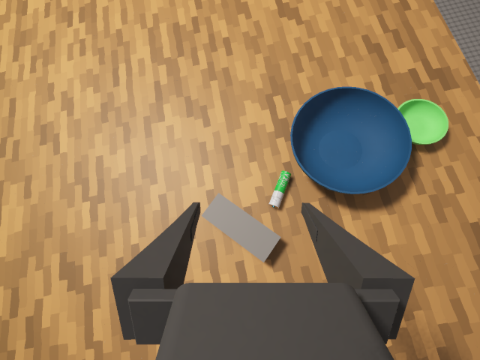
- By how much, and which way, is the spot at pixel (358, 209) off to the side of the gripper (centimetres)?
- 19.7 cm right
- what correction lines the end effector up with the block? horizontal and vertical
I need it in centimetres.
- 0.5 cm left, then 13.9 cm down
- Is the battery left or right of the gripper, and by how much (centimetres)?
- 6.3 cm right
